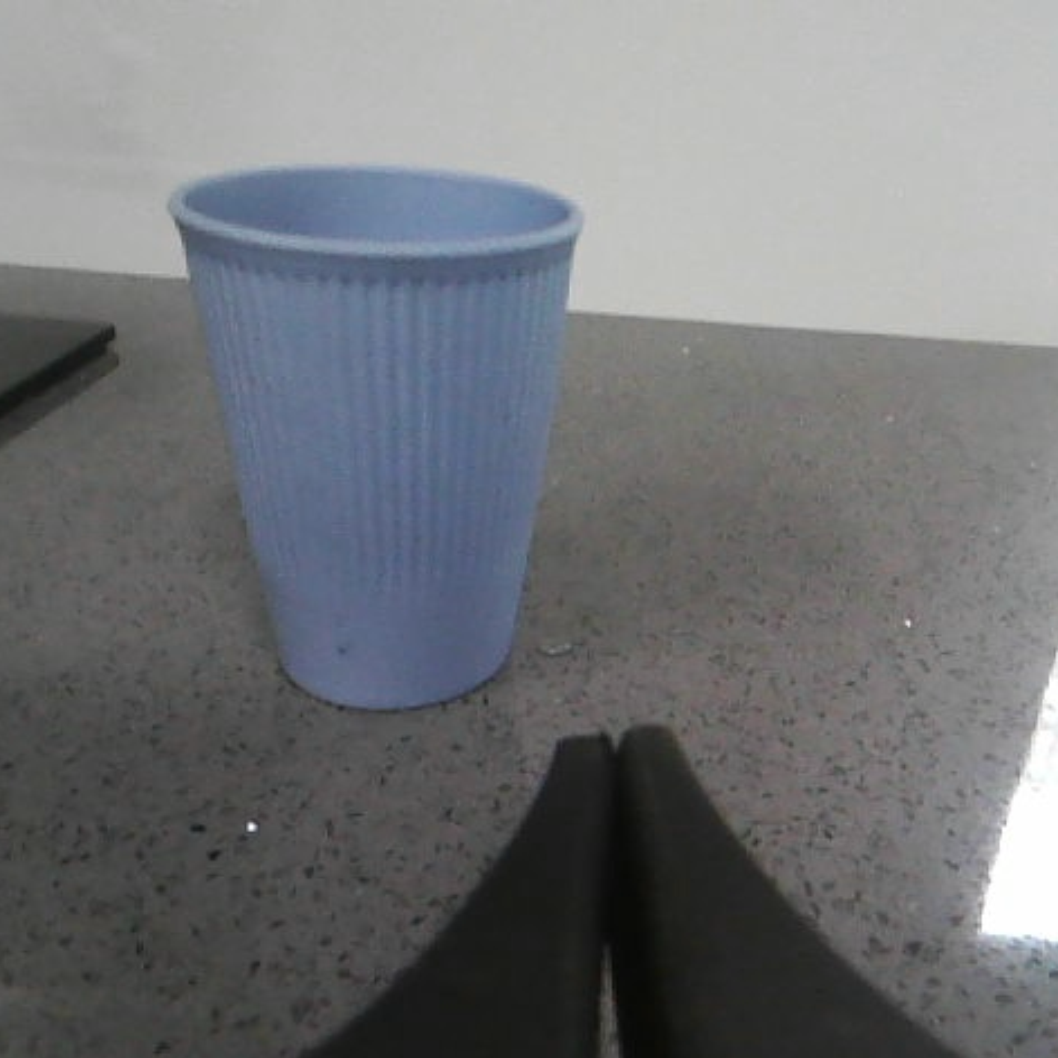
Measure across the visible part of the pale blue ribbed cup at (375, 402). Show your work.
Actual size ≈ 12.7 cm
Edges: (375, 169), (375, 707)
Size in pixels = 707 - 169 = 538 px
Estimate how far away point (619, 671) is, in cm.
27.2
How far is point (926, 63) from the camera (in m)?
0.492
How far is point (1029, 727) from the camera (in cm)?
26.4
